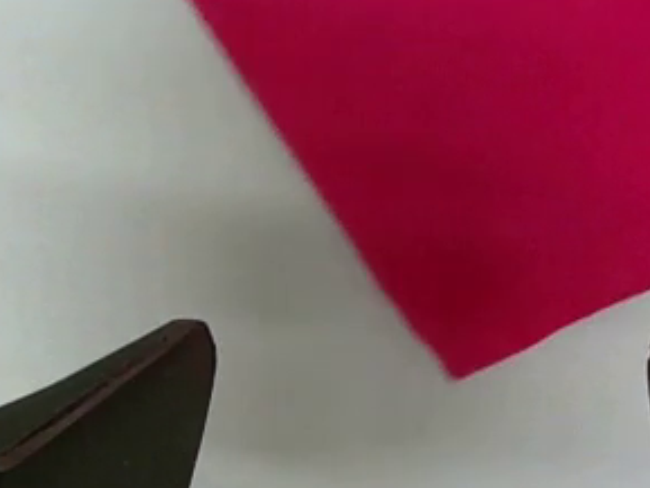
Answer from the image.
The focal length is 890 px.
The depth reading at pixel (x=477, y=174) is 9 inches.
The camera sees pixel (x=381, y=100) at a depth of 9 inches.
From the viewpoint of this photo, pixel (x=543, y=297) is 9 inches away.
